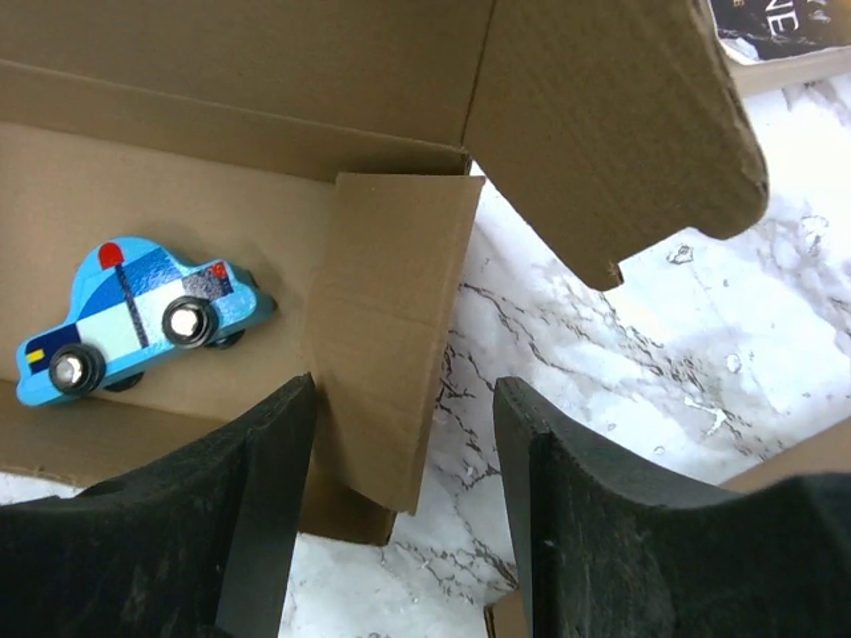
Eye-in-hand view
### If you guide a person facing the camera toward the blue toy car by clock directions, with 12 straight ahead, is it closer to 9 o'clock or 3 o'clock?
a) 3 o'clock
b) 9 o'clock
a)

### To move the blue toy car closer to the middle of the picture, which way would it have to go, left or right?
a) left
b) right
b)

### Which half of the frame is the worse place to drop a tool that must not touch the part of the cardboard box at (618, 145), right or left?
a) left
b) right
b)

### If the image were cropped to keep only x >= width / 2, would the part of the cardboard box at (618, 145) be cut out?
a) yes
b) no
b)

